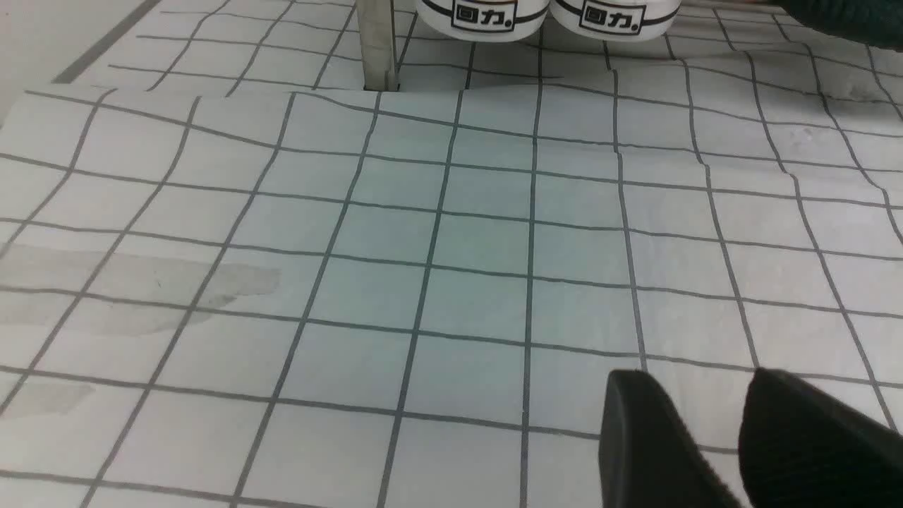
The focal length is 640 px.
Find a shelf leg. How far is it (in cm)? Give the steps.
Location: (377, 42)
Opposite edges: (360, 47), (395, 43)
Size in the image = √((395 - 360)² + (47 - 43)²) = 35 px
Actual size ≈ 2.1 cm
Depth = focal length · actual size / size in the image = 640 · 2.1 / 35 = 38.4 cm
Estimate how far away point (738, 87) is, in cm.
42.3
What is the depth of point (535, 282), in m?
0.293
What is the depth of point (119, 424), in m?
0.233
